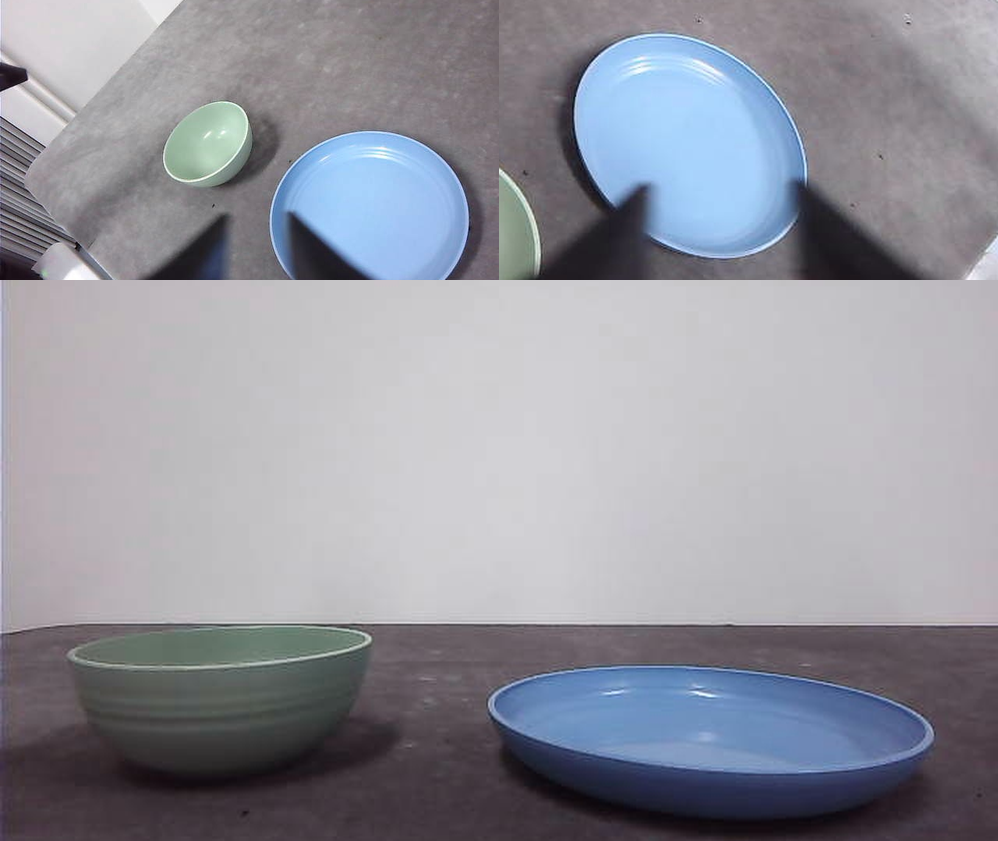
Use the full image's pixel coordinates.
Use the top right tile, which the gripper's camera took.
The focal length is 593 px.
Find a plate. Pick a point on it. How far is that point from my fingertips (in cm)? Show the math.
Where the fingertips would meet: at (728, 198), depth ≈ 12.3 cm
Plate: at (688, 139), depth ≈ 47.8 cm
Ahead = object depth − fingertip depth = 47.8 − 12.3 = 35.5 cm
Right of the fingertips ≈ -3.0 cm
Down from the fingertips ≈ 3.8 cm
Straight-line distance = √(ahead² + right² + down²) = √(35.5² + (-3.0)² + 3.8²) = 35.8 cm
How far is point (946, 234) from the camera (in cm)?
56.4
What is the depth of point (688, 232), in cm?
42.1
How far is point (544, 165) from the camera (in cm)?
41.3
